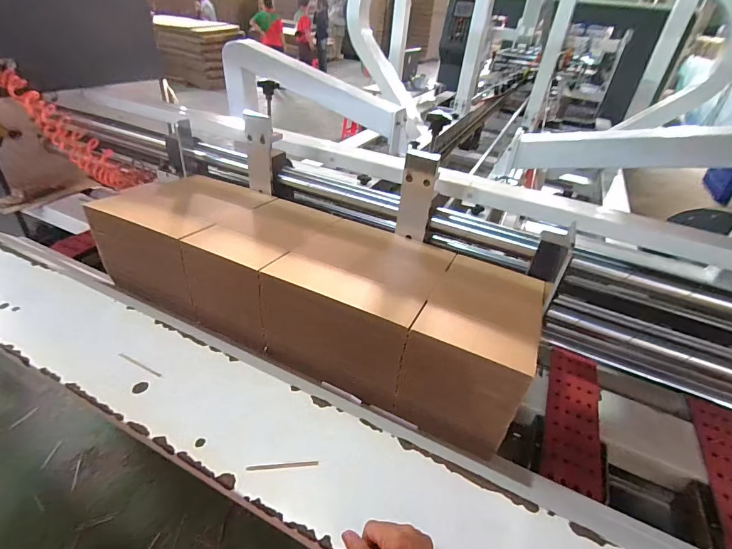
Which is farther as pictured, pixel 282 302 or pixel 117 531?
pixel 117 531

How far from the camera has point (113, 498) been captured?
4.267 ft

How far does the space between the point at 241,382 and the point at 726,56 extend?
261.3cm

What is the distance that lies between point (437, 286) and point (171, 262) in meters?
0.612

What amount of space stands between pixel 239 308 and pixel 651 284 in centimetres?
96.8

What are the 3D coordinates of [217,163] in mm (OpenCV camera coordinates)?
(-485, -362, 1244)

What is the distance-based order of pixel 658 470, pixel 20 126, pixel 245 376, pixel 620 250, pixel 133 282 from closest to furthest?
pixel 245 376 < pixel 658 470 < pixel 133 282 < pixel 20 126 < pixel 620 250

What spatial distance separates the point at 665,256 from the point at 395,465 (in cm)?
185.5

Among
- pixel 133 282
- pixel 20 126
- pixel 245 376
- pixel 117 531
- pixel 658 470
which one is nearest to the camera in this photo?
pixel 245 376

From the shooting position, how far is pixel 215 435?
2.030 ft

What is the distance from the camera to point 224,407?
26.05 inches

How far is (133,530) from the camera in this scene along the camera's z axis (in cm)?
123.1

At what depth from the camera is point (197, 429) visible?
62.5 cm

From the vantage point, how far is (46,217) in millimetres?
1551

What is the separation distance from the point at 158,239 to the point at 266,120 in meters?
0.429

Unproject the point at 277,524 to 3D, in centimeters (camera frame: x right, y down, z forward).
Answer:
(-12.3, 34.7, 52.9)

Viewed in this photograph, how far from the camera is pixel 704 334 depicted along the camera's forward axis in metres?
1.046

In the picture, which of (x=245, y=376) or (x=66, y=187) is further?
(x=66, y=187)

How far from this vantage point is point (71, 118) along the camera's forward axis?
1.389 m

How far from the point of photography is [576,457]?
81.8 cm

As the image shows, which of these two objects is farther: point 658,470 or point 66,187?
point 66,187

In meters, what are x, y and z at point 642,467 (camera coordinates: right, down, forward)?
(0.621, 0.434, 0.854)

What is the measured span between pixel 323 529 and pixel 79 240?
1.328 metres
